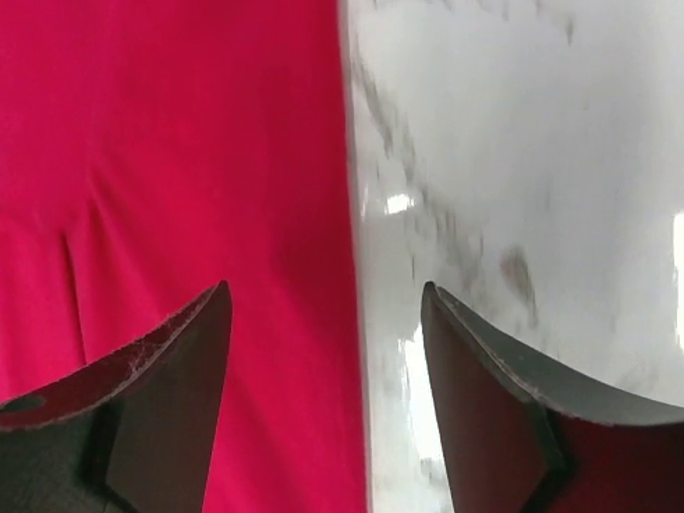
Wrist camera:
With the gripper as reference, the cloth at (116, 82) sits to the left.
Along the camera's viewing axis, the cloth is 0.18 meters out.
